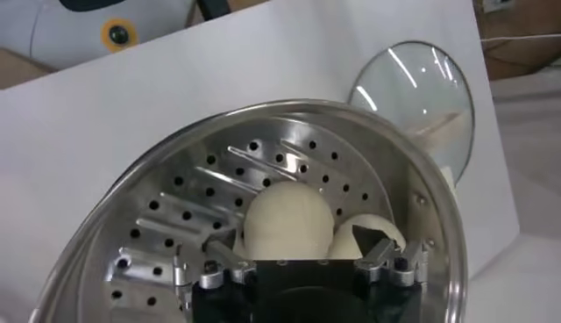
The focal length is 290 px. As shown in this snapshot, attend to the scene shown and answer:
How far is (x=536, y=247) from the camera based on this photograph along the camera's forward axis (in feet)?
1.97

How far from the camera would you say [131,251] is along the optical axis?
23.7 centimetres

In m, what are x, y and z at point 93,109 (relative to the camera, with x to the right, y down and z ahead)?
(-0.209, -0.063, 0.315)

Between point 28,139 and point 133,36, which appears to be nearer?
point 28,139

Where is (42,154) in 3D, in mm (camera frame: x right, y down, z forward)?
(-253, -12, 300)

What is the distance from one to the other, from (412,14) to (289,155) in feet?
1.27

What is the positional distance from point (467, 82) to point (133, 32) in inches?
31.66

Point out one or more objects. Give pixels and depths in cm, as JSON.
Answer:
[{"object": "baozi", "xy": [288, 222], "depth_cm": 24.4}, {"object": "cover", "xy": [414, 97], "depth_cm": 48.3}]

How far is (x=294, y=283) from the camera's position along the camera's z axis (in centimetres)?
14.7

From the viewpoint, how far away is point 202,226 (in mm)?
253

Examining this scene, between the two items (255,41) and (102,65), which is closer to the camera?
(102,65)

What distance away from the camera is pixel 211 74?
360 millimetres

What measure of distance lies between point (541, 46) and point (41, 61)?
1754mm

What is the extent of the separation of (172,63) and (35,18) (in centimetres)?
63.6

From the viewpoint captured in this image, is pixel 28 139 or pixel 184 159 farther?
pixel 28 139

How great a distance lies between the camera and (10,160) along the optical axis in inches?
11.43

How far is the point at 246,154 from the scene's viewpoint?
0.787 feet

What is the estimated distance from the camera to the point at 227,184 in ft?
0.78
